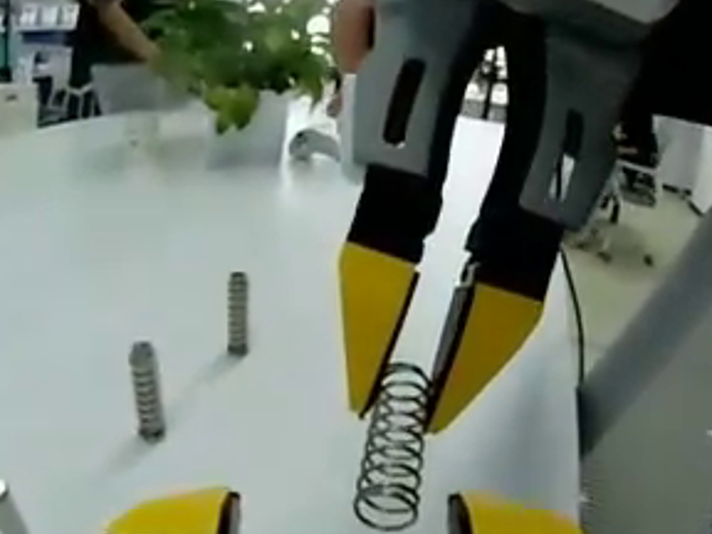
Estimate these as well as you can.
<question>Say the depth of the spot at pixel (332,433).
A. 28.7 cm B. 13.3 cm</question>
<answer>A. 28.7 cm</answer>
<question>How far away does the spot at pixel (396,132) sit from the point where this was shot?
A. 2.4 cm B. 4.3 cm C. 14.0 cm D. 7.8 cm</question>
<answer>C. 14.0 cm</answer>
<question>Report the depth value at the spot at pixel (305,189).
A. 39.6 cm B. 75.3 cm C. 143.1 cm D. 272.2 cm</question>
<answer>B. 75.3 cm</answer>
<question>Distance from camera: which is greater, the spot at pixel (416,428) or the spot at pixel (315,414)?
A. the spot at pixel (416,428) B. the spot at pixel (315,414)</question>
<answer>B. the spot at pixel (315,414)</answer>
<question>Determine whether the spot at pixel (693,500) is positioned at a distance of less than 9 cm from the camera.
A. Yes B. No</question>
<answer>B. No</answer>
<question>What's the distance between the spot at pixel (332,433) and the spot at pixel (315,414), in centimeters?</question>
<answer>2.0 cm</answer>
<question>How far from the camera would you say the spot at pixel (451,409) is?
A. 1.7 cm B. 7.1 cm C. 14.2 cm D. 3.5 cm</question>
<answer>C. 14.2 cm</answer>
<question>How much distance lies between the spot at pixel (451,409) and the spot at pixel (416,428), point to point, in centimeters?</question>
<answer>1.2 cm</answer>
